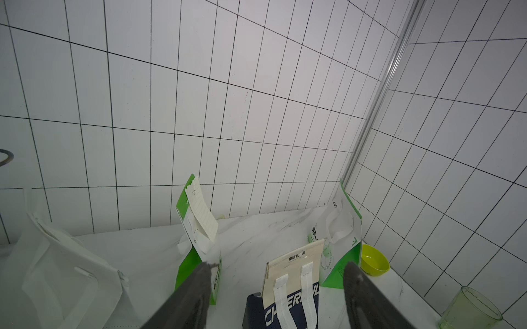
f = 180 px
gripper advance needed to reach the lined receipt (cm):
26.5
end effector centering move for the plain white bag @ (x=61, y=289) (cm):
28.5 left / 16.4 down
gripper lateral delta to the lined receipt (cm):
15.9 left
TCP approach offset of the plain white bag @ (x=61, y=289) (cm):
9.0
